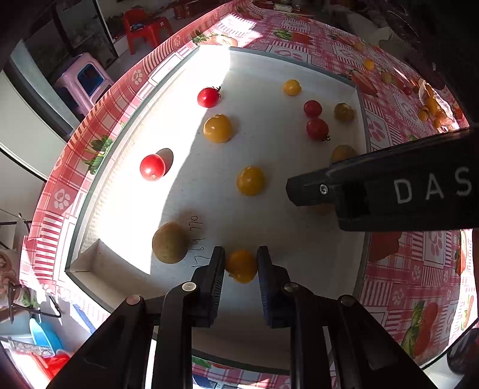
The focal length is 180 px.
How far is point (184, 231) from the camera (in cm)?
13.2
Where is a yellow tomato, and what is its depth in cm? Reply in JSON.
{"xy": [242, 266], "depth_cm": 10.9}
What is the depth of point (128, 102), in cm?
14.9
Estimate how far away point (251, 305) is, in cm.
11.8
